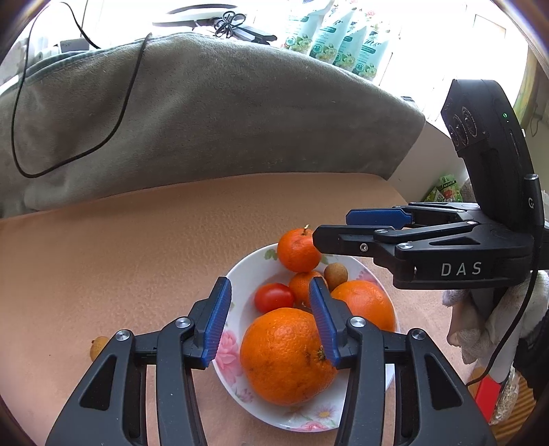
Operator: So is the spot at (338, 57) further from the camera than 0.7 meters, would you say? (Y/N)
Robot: N.
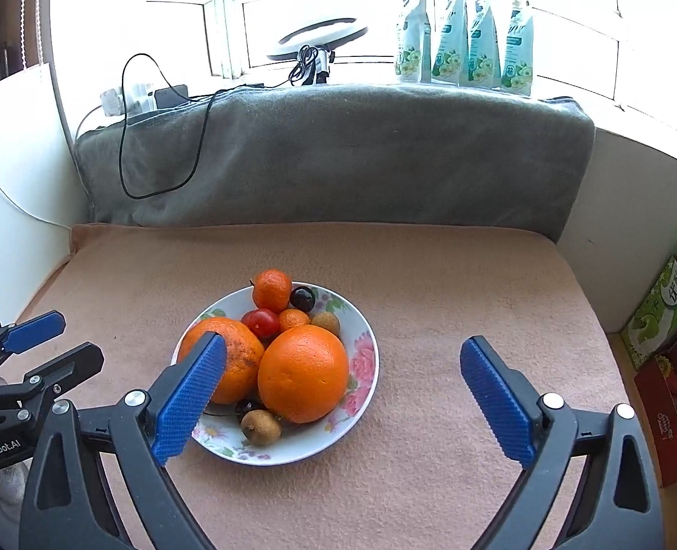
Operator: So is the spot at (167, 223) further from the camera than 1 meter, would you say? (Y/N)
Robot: N.
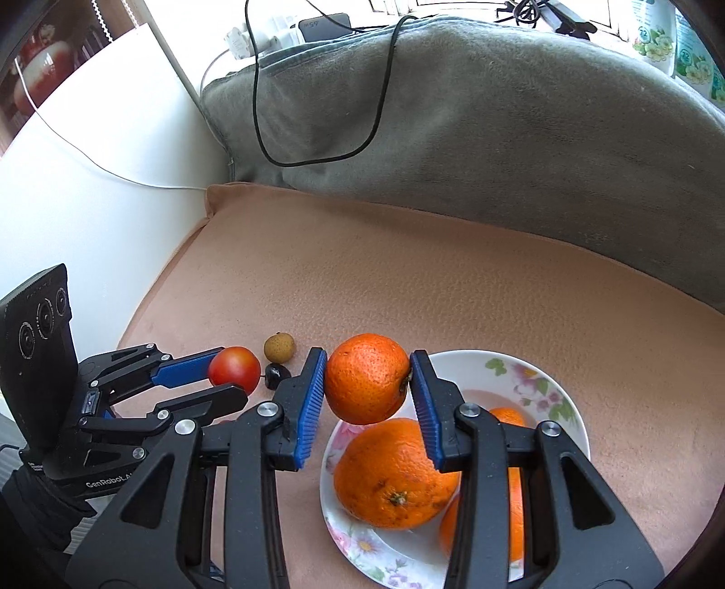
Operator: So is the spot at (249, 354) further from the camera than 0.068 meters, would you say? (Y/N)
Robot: Y.
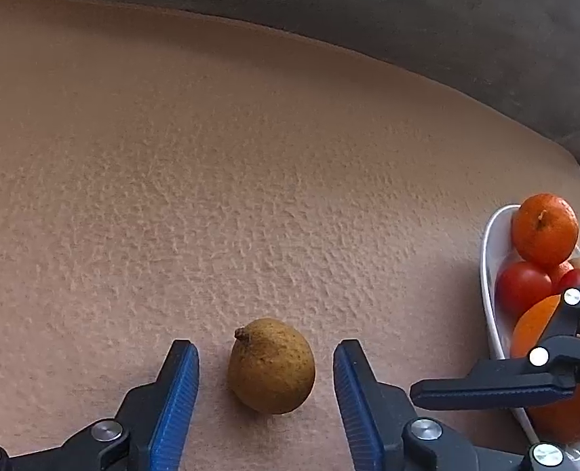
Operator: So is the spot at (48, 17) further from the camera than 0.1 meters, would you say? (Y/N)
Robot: Y.
